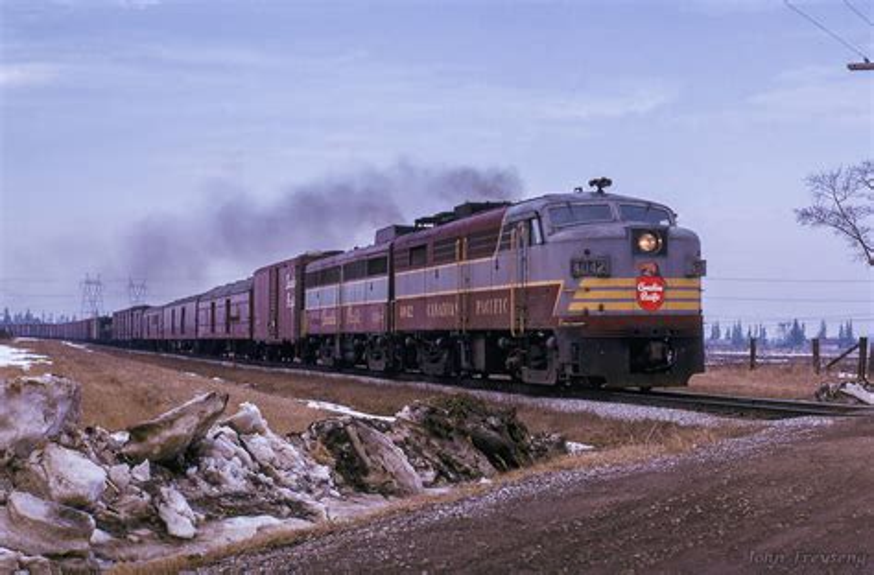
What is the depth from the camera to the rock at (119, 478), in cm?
1094.5
